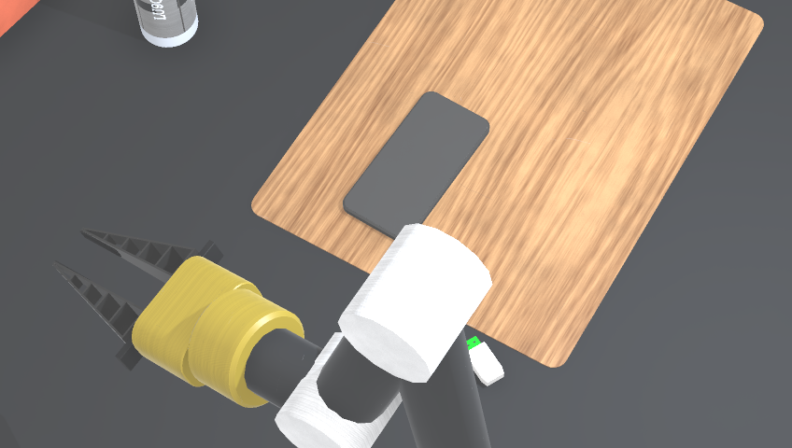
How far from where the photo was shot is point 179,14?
5.148 ft

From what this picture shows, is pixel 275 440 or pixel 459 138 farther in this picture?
pixel 459 138

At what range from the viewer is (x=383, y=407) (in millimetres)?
1130

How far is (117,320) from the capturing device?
1274mm

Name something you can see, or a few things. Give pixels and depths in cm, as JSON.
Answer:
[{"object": "phone", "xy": [416, 165], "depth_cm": 153.1}]

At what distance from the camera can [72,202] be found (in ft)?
5.018

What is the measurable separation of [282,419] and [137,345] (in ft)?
0.482

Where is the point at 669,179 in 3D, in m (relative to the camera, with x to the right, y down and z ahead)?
(0.237, -0.039, 1.531)

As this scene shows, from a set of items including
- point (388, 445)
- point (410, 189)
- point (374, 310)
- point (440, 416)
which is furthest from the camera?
point (410, 189)

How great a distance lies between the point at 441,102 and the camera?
1.562 meters

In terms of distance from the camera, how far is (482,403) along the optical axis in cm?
143.5

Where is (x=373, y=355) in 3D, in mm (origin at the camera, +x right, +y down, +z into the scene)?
(-14, 78, 1050)

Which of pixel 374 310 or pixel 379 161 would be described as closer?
pixel 374 310

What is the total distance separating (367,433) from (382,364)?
0.110 m

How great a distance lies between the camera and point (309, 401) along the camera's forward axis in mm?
1145

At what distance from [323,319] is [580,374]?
0.715 feet

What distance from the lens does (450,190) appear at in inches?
60.18

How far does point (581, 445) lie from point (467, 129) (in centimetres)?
30.5
